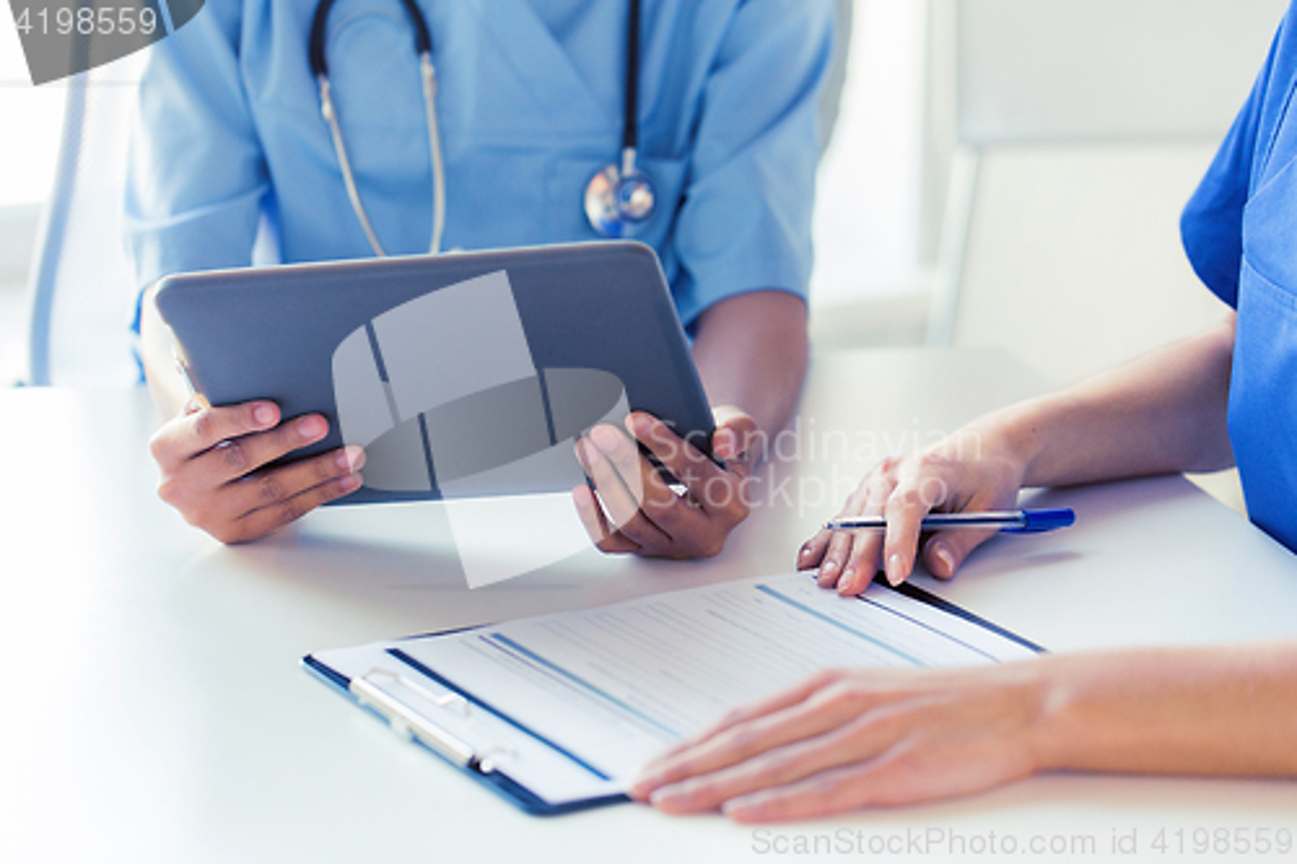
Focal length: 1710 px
**Question:** How far away does the clipboard at (x=514, y=740) sit from the point where this was shot (m)? Number only.
**Answer:** 0.641

**Question:** Who's farther from the camera here, the tablet computer at (x=447, y=361) or the clipboard metal clip at (x=416, y=720)?
**Answer:** tablet computer

**Question:** Quick question, how long is the clipboard at (x=514, y=740) (m)? Number only.
**Answer:** 0.276

**Question:** Tell me how far into the scene the ballpoint pen at (x=974, y=522) sits, measured from the camera. Report lengths in m. Number only.
**Answer:** 0.798

